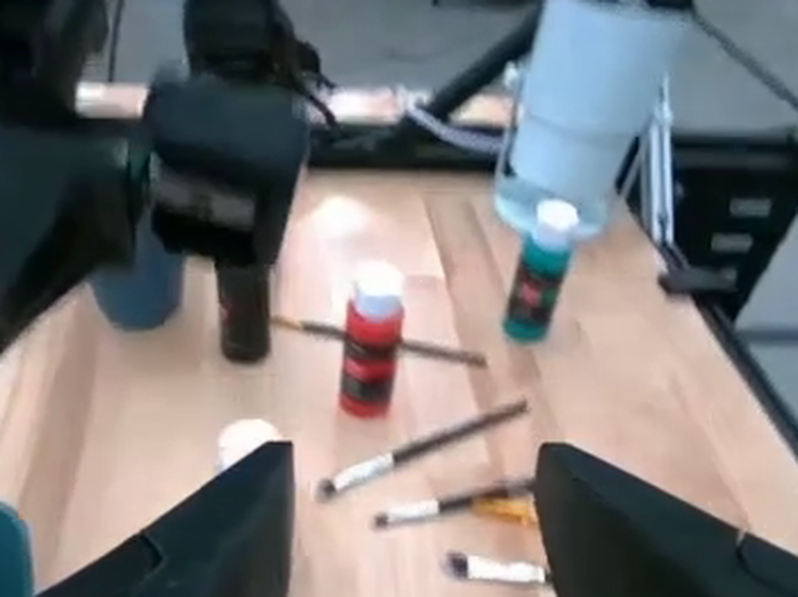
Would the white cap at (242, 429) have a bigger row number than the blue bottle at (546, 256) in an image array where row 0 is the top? yes
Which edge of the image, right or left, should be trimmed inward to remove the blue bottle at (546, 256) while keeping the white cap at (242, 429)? right
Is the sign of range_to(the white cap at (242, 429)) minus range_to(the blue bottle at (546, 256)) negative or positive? negative
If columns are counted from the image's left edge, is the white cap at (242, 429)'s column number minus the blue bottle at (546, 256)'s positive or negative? negative
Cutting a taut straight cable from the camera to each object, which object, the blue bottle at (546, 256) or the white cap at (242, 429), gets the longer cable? the blue bottle
